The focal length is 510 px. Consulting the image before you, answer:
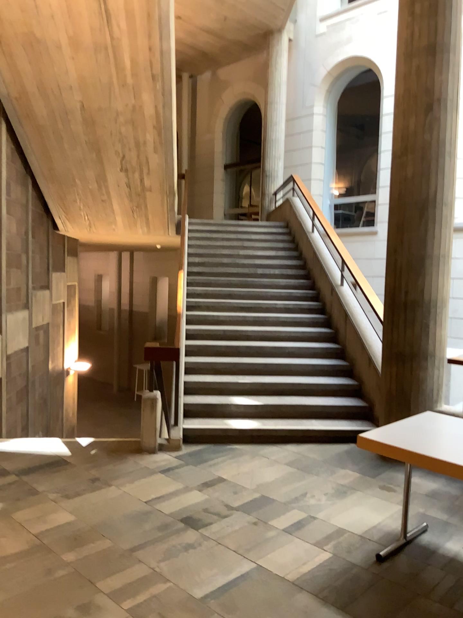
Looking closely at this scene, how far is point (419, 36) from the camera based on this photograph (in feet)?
14.1

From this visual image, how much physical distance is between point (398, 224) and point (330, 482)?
2247 millimetres

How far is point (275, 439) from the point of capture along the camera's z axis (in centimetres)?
492

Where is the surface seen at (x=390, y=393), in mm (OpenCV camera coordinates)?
(1436, 818, 4586)

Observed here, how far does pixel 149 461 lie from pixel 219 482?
2.41ft

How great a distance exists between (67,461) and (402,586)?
2767 millimetres

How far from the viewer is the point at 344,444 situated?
15.8 ft

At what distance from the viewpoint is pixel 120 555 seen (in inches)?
112

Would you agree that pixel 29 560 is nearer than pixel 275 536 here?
Yes

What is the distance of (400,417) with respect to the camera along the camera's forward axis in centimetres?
459

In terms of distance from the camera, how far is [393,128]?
14.9 feet

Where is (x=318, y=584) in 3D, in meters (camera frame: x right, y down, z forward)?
(0.46, 1.47, 2.66)

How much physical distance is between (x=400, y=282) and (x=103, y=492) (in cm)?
295

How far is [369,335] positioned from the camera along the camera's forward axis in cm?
467

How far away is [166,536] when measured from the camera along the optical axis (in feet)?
10.1

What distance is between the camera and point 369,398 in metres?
4.84

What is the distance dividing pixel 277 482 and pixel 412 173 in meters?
2.78

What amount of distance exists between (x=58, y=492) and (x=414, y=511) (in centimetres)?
249

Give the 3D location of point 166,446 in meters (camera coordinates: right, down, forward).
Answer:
(-0.59, 1.32, 4.69)
